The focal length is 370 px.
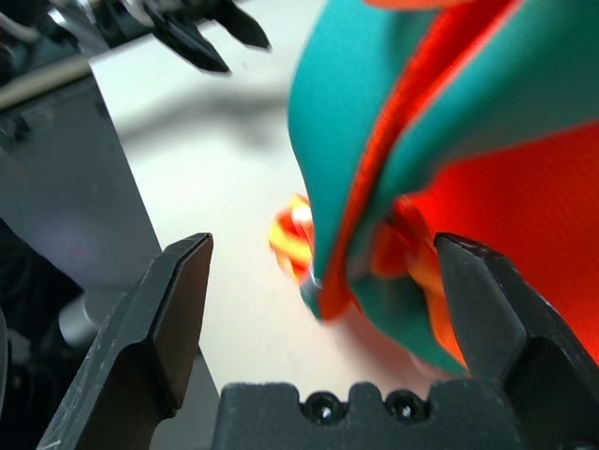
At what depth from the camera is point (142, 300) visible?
0.298 feet

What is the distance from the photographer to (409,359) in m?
0.244

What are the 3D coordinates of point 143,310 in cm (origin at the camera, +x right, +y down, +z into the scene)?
(-3.6, 2.1, 8.8)

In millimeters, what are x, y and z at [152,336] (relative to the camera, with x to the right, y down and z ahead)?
(-32, 25, 82)

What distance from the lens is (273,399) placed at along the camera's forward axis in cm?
6.0

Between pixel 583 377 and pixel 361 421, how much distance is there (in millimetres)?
42

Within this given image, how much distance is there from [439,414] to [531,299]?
0.041 m

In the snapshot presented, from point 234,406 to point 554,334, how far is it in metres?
0.063

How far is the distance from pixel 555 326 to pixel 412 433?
4.2 cm

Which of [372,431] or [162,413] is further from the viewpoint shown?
[162,413]

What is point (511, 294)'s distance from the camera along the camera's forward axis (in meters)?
0.083

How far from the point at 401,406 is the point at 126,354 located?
5.7 centimetres

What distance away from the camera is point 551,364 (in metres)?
0.071

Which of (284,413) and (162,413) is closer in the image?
(284,413)

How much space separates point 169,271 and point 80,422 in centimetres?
4.3

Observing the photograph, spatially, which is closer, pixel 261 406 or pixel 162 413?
pixel 261 406

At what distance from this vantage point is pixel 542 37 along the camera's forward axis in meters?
0.071

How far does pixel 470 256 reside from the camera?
0.099 meters

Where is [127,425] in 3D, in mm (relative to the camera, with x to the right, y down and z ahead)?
(-35, 43, 78)

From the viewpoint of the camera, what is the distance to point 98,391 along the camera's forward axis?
69mm

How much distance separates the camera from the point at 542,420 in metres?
0.073
